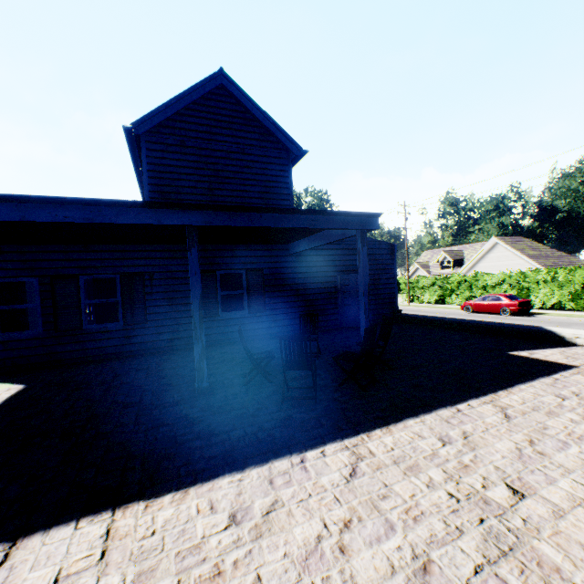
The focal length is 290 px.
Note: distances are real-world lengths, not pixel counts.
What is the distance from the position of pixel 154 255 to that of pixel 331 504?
29.4 ft

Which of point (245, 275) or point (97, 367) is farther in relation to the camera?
point (245, 275)

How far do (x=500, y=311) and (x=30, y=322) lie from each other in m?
29.0

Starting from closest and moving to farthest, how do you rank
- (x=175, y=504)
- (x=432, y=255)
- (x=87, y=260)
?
(x=175, y=504)
(x=87, y=260)
(x=432, y=255)

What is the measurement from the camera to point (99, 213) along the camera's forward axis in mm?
4621

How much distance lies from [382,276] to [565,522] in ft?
37.3

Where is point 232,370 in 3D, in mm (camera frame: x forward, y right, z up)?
(6879, -1408, -1859)

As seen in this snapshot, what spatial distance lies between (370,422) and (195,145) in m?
10.0

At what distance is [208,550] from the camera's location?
2.21 meters

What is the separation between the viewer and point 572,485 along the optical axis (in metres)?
2.64

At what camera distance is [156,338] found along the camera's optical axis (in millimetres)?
9539

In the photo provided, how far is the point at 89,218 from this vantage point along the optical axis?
4.57m

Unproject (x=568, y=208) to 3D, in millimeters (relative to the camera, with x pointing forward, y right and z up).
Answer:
(68938, 65383, 19712)

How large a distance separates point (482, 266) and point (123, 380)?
43.1 m

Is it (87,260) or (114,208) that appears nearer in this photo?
(114,208)

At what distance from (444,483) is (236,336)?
8537 millimetres

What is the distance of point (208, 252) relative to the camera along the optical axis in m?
10.2

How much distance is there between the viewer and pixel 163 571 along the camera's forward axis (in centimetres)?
206

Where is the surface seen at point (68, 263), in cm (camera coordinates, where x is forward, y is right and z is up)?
(861, -658, 85)

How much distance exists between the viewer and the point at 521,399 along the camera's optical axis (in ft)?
14.7

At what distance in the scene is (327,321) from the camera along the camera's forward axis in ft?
39.5

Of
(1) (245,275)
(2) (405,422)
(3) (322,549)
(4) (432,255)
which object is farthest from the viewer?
(4) (432,255)

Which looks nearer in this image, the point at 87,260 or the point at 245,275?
the point at 87,260
